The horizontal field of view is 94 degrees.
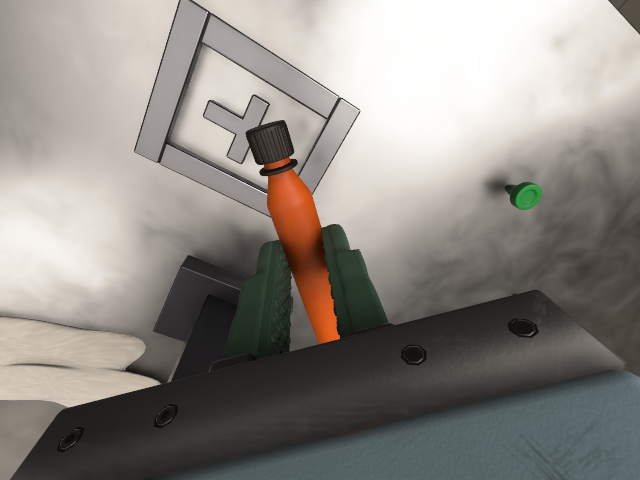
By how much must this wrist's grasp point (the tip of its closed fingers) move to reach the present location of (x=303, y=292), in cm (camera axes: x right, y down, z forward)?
(-0.1, 2.3, 0.5)

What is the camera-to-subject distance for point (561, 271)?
14.75 inches

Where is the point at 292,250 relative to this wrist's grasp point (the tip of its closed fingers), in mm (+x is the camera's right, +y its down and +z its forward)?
(-6, 0, -9)

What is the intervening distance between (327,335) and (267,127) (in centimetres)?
11.4

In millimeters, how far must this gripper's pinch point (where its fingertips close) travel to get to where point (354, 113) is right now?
164

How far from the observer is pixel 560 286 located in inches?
15.18

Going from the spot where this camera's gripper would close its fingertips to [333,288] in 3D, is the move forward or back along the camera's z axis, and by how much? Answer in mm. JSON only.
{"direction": "back", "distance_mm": 50}

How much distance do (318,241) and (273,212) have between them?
26 millimetres

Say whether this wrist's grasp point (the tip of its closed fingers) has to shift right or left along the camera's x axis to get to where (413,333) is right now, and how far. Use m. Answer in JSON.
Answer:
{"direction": "right", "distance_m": 0.027}

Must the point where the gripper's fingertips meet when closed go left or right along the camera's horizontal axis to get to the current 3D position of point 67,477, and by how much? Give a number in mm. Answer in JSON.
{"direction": "left", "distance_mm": 38}

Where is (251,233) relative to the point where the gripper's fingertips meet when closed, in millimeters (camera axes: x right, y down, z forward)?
(-66, -12, 168)

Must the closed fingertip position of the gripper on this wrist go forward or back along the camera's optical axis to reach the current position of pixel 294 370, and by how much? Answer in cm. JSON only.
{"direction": "back", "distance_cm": 9.2}

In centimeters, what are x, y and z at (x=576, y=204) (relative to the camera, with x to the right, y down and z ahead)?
(28.7, -4.0, 33.3)

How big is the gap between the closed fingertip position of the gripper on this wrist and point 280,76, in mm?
170

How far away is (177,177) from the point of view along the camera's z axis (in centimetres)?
28.8

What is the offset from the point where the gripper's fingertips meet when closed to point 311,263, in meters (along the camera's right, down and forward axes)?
(0.003, 0.007, -0.006)

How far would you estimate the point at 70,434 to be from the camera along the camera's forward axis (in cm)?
6.1

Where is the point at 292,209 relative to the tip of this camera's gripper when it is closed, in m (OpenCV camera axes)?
(-0.005, -0.018, -0.020)

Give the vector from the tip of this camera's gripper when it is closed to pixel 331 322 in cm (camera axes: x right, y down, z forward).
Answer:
(1.4, 4.1, 1.2)

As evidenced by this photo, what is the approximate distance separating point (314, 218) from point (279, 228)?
1.7cm
